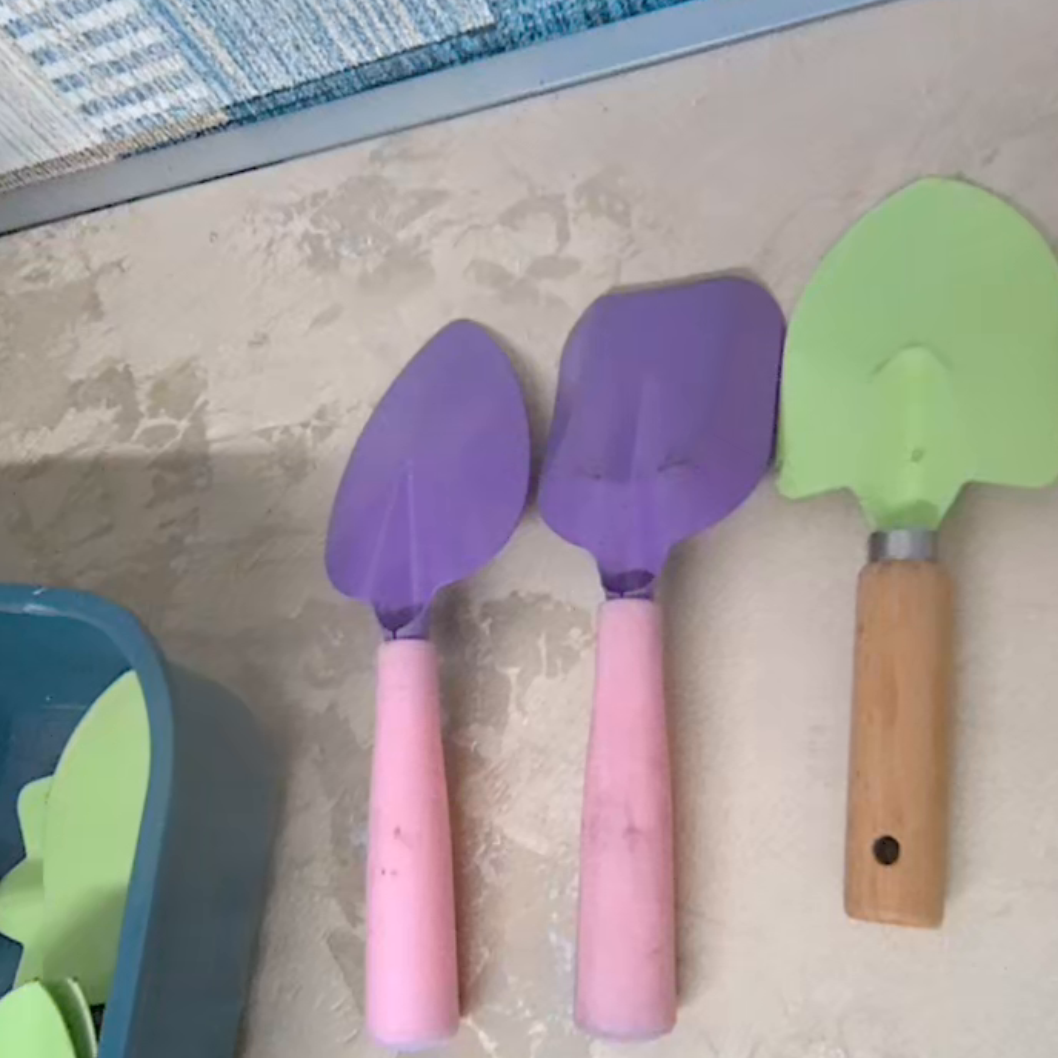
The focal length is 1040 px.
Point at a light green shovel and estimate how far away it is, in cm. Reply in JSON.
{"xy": [934, 312], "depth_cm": 27.5}
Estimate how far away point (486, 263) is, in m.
0.355
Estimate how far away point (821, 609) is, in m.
0.279
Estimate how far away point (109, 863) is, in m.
0.327
